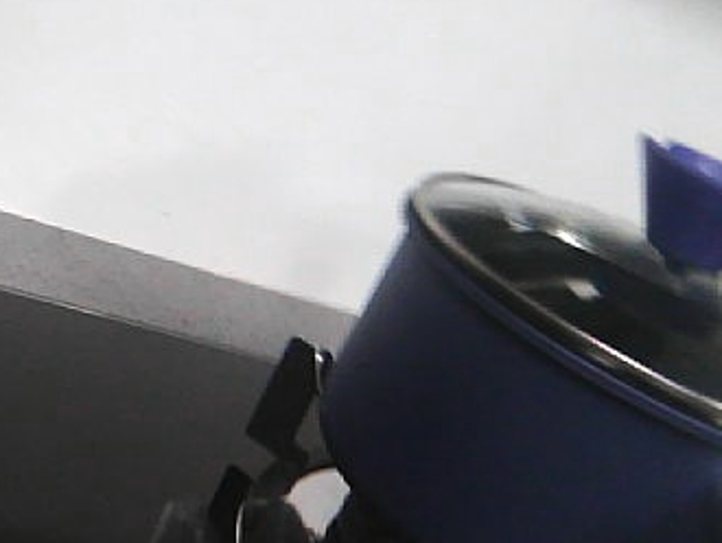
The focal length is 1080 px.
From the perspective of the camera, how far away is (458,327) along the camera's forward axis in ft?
1.046

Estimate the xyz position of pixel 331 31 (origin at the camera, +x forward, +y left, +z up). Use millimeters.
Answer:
(573, 16, 127)

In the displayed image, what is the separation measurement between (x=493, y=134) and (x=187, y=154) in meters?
0.177

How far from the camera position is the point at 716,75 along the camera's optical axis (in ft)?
2.151

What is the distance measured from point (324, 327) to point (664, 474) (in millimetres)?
344

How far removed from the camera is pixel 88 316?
0.506 metres

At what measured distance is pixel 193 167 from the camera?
1.924 ft

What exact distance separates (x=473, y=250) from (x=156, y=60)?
28.6 cm

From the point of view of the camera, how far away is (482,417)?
31.3 centimetres

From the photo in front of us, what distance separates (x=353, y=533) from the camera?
388mm

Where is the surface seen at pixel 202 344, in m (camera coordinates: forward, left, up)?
(0.533, 0.079, -0.037)

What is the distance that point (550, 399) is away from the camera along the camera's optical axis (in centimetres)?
30.0

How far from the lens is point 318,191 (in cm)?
61.6

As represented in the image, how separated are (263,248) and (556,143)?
181mm

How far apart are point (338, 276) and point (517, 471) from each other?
34.8cm

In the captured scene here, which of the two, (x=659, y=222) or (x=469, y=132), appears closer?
(x=659, y=222)

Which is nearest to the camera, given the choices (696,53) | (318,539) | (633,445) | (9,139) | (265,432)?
(633,445)

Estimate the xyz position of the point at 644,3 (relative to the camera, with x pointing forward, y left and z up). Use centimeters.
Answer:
(61.9, -15.4, 14.7)

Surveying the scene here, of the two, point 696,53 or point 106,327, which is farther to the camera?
point 696,53

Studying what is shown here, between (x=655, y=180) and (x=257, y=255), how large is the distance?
323mm

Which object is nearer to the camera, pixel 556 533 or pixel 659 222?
pixel 556 533

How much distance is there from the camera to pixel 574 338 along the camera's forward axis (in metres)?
0.292

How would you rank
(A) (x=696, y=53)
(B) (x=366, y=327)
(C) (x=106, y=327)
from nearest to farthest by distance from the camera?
(B) (x=366, y=327) < (C) (x=106, y=327) < (A) (x=696, y=53)
